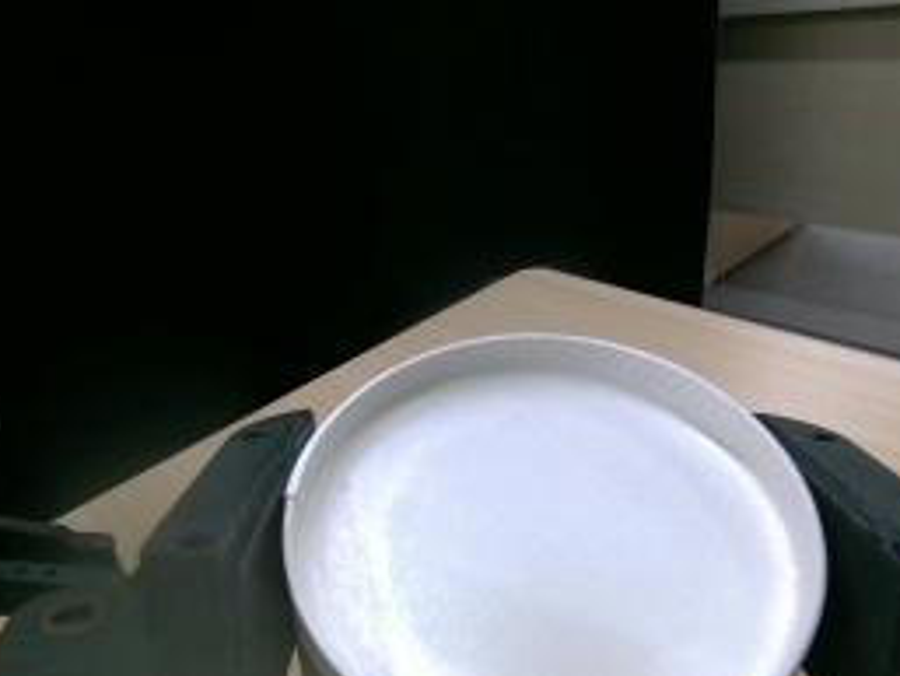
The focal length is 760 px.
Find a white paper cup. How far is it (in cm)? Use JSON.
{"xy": [551, 534], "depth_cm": 8.2}
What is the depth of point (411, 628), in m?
0.074
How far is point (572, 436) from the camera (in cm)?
9.0
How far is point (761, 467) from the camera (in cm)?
8.5
